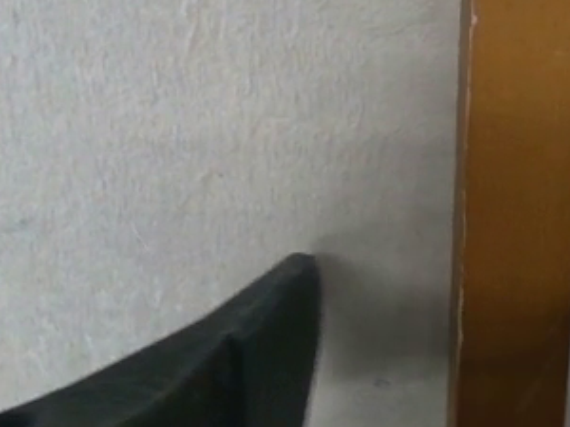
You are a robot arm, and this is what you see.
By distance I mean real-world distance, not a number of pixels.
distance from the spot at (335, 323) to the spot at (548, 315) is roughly 4.1 cm
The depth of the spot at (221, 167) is 15.2 cm.
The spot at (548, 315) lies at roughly 14.0 cm from the camera.
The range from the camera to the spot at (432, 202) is 15.0 cm.
